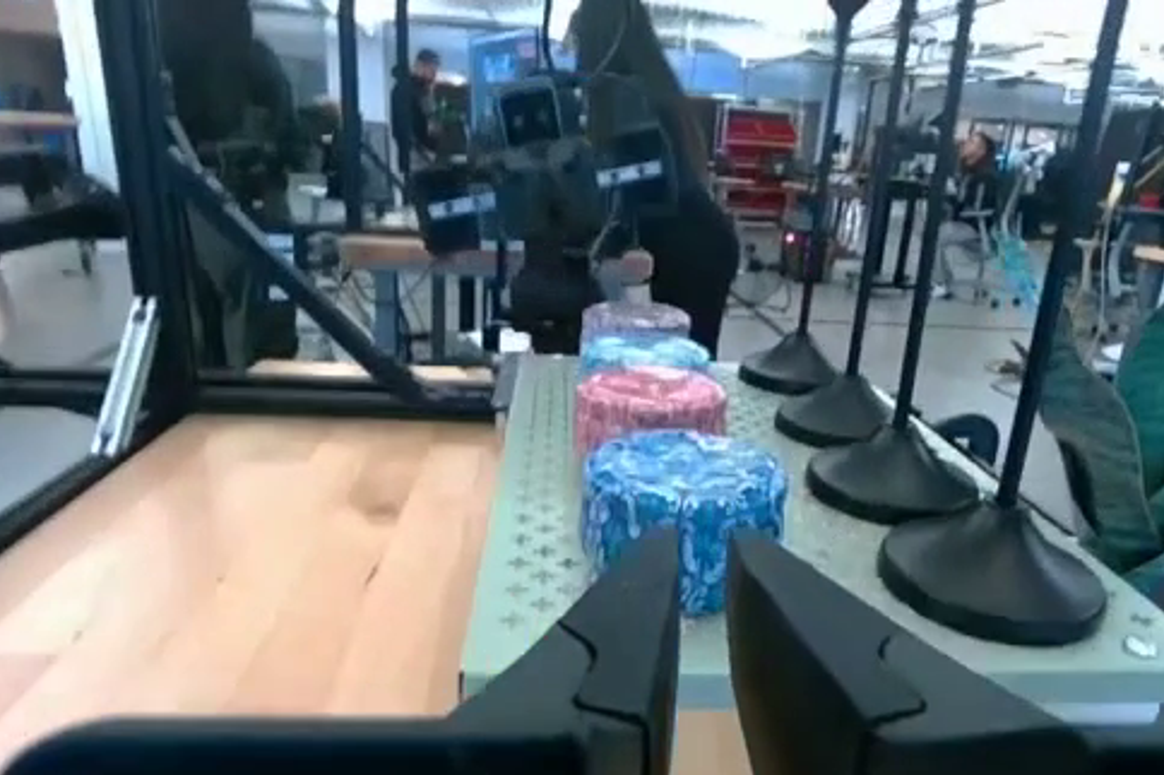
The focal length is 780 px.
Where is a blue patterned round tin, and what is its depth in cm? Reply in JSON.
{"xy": [684, 480], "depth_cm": 22.0}
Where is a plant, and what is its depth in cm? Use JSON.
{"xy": [1160, 470], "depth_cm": 35.7}
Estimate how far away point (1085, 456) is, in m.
0.360
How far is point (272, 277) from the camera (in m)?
0.694
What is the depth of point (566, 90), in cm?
56.8
